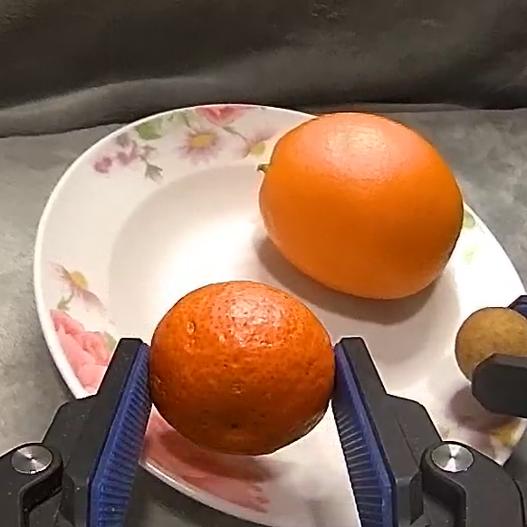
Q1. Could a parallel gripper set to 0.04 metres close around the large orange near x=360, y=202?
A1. no

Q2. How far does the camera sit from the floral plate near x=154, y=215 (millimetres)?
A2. about 203 millimetres

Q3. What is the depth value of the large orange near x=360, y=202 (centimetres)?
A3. about 17.3 centimetres

